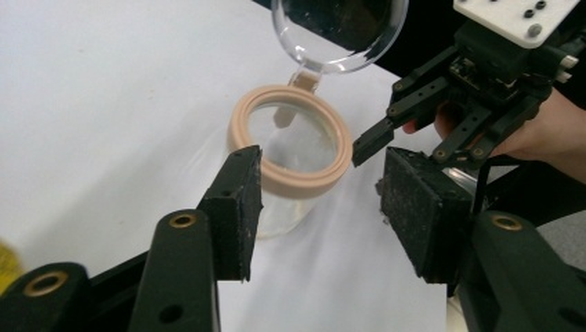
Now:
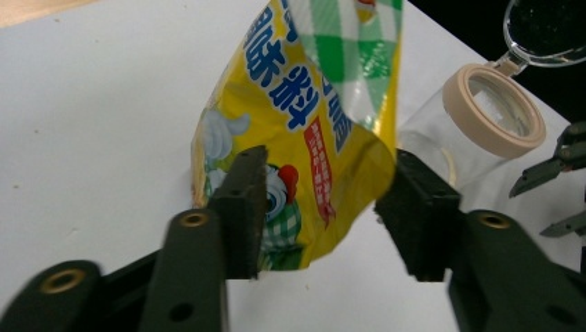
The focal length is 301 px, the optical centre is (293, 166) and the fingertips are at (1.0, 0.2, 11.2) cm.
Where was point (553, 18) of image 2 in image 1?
[332, 18]
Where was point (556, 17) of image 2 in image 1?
[334, 16]
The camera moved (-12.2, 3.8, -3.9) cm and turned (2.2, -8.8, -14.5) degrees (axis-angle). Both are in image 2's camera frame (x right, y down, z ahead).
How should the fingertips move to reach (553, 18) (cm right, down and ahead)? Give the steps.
In image 1: (332, 18)
Lens distortion: small
Corrected for the turn = (332, 18) rotated by (-2.2, 8.8, 14.5) degrees = (415, 47)
Shift in x = 415 − 553 = -138 px
Pixels from centre = 415 − 293 = 122 px
Depth = (focal length × move right − pixels from centre × move ahead) / shift = (301 × (-12.2) − 122 × (-3.9)) / (-138) = (-3672.2 − (-475.8)) / (-138) = -3196.4 / (-138) = 23.2 cm
Right of the camera ≈ 20.3 cm
Down from the camera ≈ -11.4 cm
From the fingertips = (right, down, depth) − fingertips = (20.3, -11.4, 23.2) − (1.0, 0.2, 11.2) = (19.3, -11.6, 12.0) cm
Is that point where the fingertips would close? no
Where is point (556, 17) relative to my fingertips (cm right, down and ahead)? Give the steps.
In image 1: (334, 16)
Lens distortion: small
Corrected for the turn = (334, 16) rotated by (-2.2, 8.8, 14.5) degrees = (417, 45)
Shift in x = 417 − 556 = -139 px
Pixels from centre = 417 − 293 = 124 px
Depth = (focal length × move right − pixels from centre × move ahead) / shift = (301 × (-12.2) − 124 × (-3.9)) / (-139) = (-3672.2 − (-483.6)) / (-139) = -3188.6 / (-139) = 22.9 cm
Right of the camera ≈ 20.2 cm
Down from the camera ≈ -11.4 cm
From the fingertips = (right, down, depth) − fingertips = (20.2, -11.4, 22.9) − (1.0, 0.2, 11.2) = (19.2, -11.6, 11.7) cm
Is that point where the fingertips would close? no
